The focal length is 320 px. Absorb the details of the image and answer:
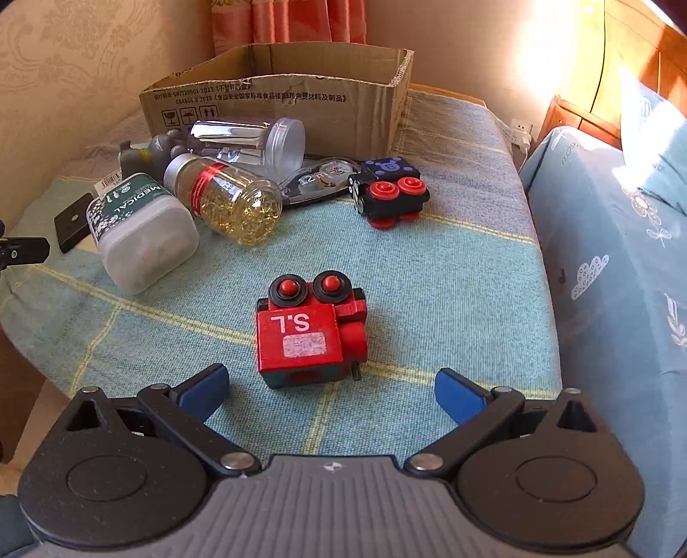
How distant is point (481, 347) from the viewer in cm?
16.3

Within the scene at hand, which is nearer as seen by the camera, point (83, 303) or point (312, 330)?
point (312, 330)

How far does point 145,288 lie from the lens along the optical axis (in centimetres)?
18.2

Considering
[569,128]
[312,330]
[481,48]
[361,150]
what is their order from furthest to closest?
[481,48], [569,128], [361,150], [312,330]

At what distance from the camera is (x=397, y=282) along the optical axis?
0.190 meters

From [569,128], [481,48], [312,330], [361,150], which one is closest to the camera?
[312,330]

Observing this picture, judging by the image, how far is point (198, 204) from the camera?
18.6 cm

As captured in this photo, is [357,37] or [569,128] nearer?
[569,128]

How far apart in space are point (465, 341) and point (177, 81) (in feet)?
1.273

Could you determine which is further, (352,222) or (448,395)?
(352,222)

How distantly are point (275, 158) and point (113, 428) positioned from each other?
20.6cm

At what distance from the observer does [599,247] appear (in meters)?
0.480

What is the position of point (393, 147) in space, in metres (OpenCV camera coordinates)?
(0.060, -0.146, 0.290)

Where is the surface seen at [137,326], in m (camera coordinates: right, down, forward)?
(-0.119, 0.020, 0.169)

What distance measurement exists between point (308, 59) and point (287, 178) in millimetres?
304

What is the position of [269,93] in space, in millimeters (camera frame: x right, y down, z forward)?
(-51, -164, 221)

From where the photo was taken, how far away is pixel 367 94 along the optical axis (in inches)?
8.17

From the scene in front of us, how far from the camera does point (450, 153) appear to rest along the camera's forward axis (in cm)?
28.8

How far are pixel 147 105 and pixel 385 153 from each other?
0.242 m

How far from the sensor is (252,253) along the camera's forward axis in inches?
8.01

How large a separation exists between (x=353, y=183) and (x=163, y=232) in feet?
0.432

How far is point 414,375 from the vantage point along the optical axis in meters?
0.155

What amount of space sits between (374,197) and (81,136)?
18.26 inches
